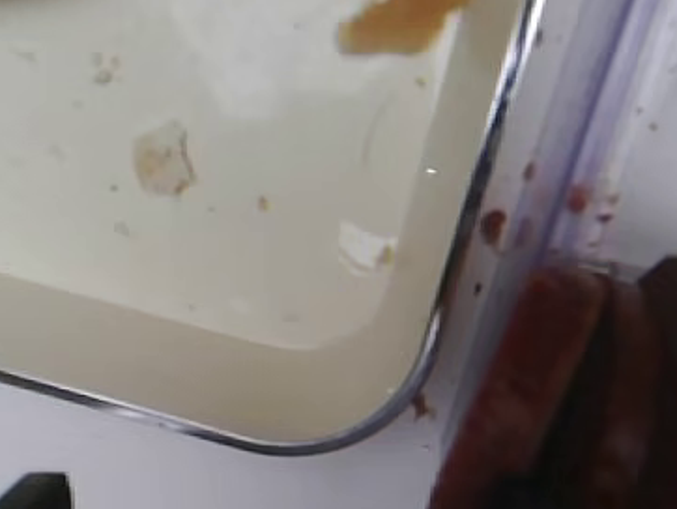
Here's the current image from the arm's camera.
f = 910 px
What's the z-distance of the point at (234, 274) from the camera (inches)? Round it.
~7 in
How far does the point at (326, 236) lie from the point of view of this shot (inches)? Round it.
~7 in
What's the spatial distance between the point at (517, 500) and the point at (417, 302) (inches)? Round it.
~3 in
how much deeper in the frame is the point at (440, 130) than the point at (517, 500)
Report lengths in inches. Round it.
~2 in
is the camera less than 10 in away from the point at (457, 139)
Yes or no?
yes
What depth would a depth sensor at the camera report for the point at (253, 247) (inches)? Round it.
~7 in
